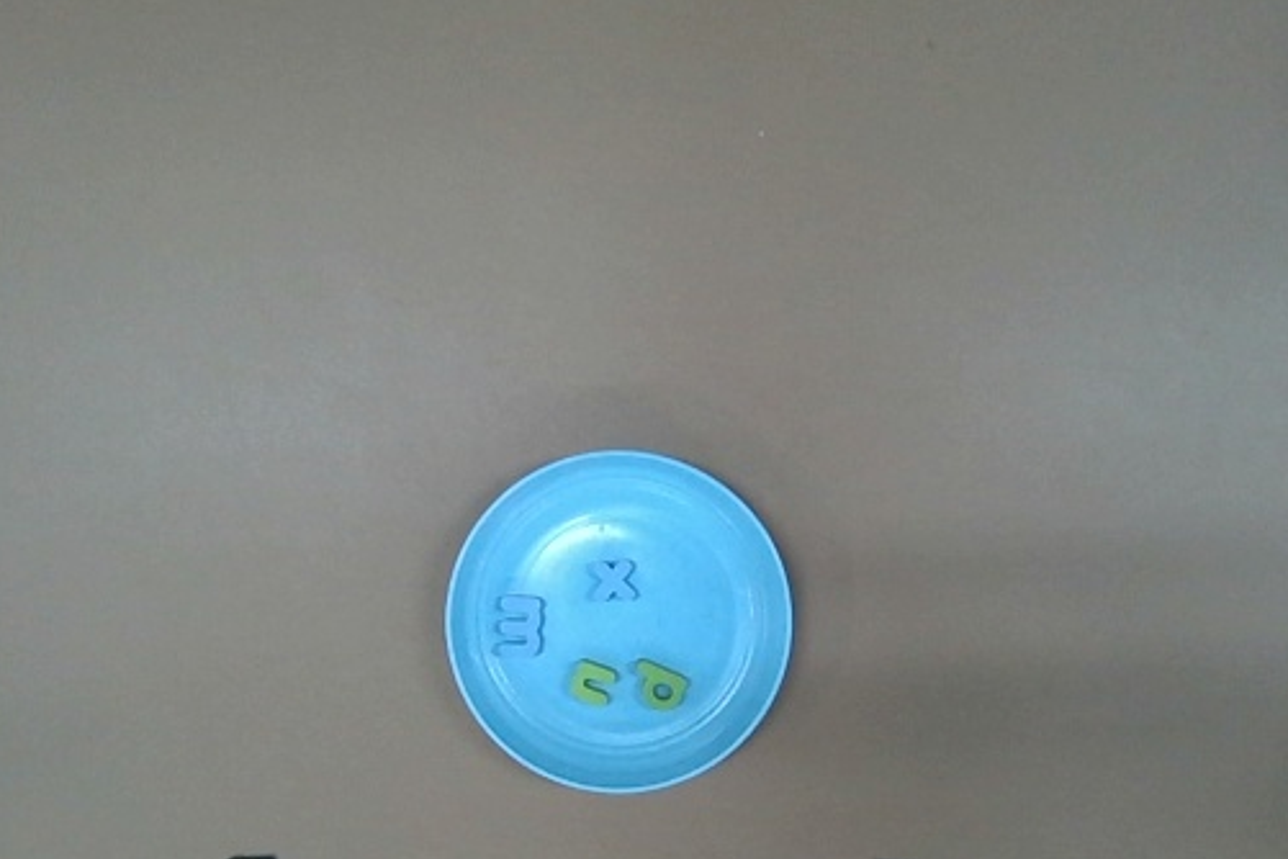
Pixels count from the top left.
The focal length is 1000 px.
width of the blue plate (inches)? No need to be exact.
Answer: About 8 in
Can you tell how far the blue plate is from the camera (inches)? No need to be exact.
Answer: About 23 in
